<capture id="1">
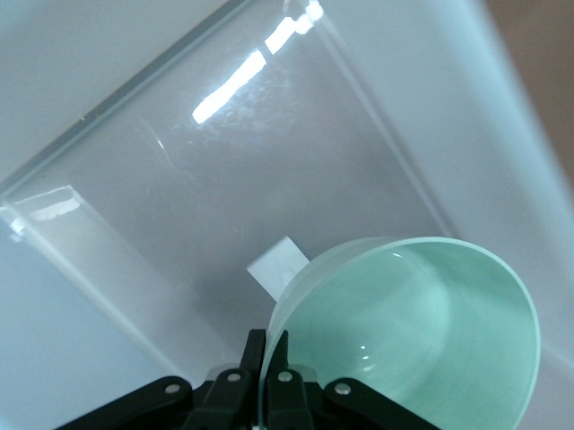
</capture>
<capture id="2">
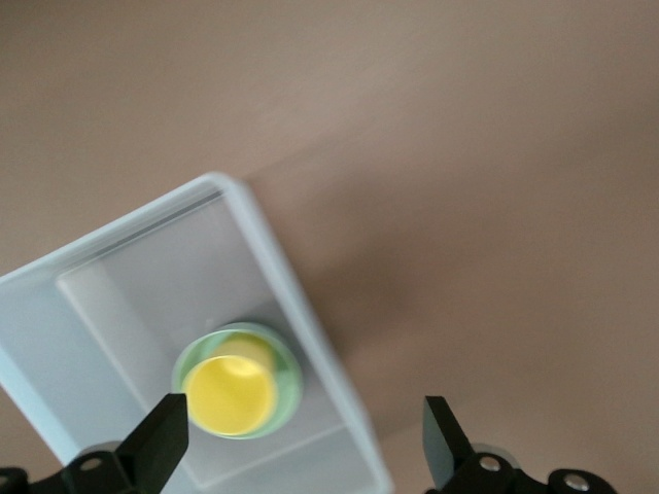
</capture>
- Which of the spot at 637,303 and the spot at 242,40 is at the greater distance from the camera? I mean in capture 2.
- The spot at 637,303
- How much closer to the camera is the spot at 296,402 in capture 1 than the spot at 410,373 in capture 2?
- 34.0 cm
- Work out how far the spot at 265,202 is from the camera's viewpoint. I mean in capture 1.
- About 21.0 cm
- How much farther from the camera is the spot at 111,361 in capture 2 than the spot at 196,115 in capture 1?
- 22.7 cm
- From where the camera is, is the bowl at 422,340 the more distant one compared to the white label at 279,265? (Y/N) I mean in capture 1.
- N
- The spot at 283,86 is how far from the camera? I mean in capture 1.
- About 19.3 cm
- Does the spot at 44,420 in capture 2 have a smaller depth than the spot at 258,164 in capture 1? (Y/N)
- N
